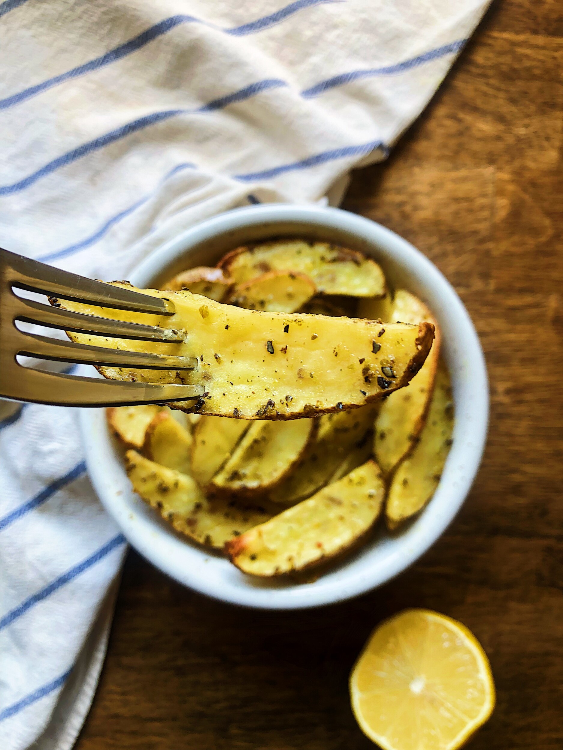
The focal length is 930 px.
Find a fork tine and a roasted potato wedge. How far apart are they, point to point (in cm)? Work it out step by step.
Fork tine: pixel (95, 391), depth ~ 19.7 cm
Roasted potato wedge: pixel (271, 356), depth ~ 20.6 cm
Offset in the image plane ~ 3.8 cm
Depth offset = 20.6 - 19.7 = 0.9 cm
Straight-line distance = sqrt(offset in the image plane**2 + depth offset**2) = sqrt(3.8**2 + 0.9**2) = 3.9 cm
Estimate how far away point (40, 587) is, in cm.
28.7
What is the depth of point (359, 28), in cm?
29.4
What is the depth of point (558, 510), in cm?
29.5
